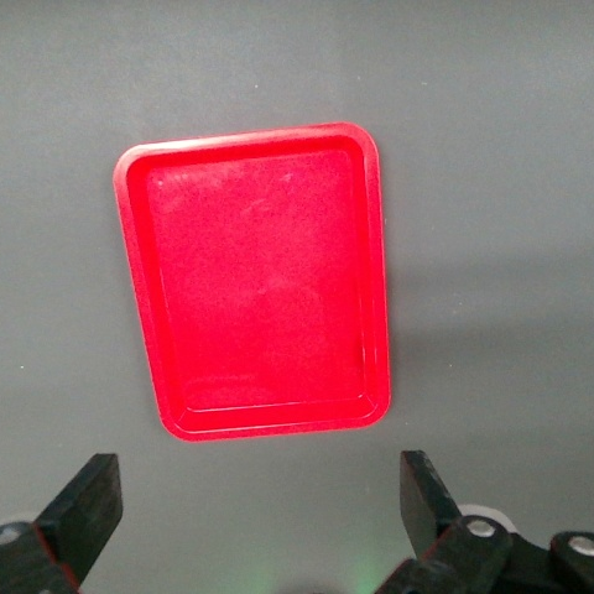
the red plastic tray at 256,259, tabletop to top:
0.025 m.
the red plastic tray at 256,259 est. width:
0.266 m.
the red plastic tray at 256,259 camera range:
0.527 m.
